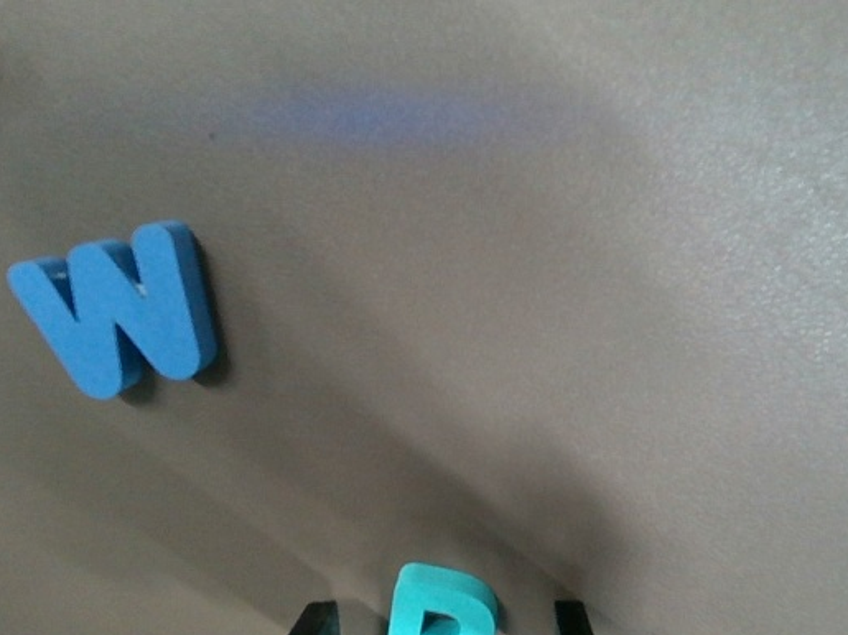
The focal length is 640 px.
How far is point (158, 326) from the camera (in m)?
0.131
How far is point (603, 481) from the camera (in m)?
0.140
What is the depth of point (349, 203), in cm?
12.6
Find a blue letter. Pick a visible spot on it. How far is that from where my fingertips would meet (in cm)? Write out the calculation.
Where the fingertips would meet: at (445, 629), depth: about 16.4 cm
Blue letter: at (109, 300), depth: about 13.0 cm
Forward = object depth - fingertip depth = 13.0 - 16.4 = -3.4 cm
Right of the fingertips: about -6.7 cm
Down from the fingertips: about -8.0 cm
Total distance = sqrt(forward^2 + right^2 + down^2) = sqrt((-3.4)^2 + (-6.7)^2 + (-8.0)^2) = 11.0 cm
